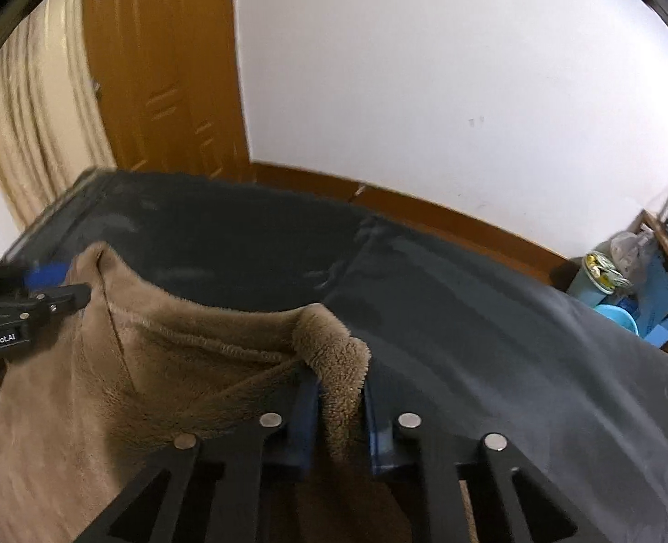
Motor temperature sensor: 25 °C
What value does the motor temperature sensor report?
25 °C
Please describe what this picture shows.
Black gripper jaws are positioned at a brown, fuzzy piece of fabric over a dark surface, with a white wall, a brown door and a striped curtain in the background.
Of the spot at column 422, row 457 and the wooden door at column 163, row 84, which one is farther from the camera?
Of the wooden door at column 163, row 84 and the spot at column 422, row 457, the more distant from the viewpoint is the wooden door at column 163, row 84.
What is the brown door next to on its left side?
The brown door is next to a light-coloured striped curtain.
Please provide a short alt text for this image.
Robotic grippers handling a brown plush cloth above a black-covered surface.
